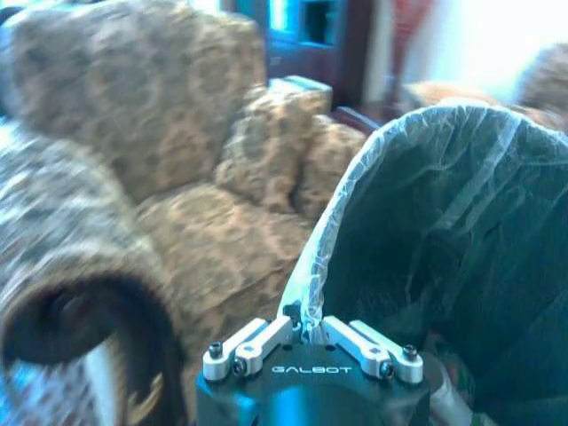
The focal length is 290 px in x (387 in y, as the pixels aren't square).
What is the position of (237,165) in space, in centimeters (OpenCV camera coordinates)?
(-20.6, -15.1, 118.2)

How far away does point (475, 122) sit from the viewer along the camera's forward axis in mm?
212

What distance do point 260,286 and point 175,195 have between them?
54.3cm

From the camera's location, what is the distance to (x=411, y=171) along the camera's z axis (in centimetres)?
24.0

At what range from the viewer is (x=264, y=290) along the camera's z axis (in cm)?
91.1

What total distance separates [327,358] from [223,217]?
987 mm

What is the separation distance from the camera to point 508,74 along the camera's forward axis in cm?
172.4

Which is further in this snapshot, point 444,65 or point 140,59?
point 444,65

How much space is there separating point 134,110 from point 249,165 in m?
0.464

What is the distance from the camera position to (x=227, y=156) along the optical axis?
122.9 centimetres

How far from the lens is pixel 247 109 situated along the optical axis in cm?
122.1

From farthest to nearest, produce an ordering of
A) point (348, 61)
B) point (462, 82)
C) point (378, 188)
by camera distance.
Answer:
point (348, 61), point (462, 82), point (378, 188)

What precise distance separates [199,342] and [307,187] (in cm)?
57.0

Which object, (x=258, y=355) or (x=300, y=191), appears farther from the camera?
(x=300, y=191)

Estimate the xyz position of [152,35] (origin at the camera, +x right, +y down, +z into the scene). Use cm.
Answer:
(-52.1, -51.4, 110.1)

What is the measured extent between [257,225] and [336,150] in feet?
1.198

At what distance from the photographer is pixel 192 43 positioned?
122.4 centimetres

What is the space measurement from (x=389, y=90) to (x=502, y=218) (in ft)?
7.027

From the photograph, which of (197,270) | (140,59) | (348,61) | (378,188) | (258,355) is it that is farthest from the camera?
(348,61)

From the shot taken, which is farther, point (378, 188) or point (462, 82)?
point (462, 82)

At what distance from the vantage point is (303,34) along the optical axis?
7.716 feet

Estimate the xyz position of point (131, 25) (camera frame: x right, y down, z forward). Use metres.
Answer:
(-0.570, -0.517, 1.046)

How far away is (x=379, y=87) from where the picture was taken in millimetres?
2185
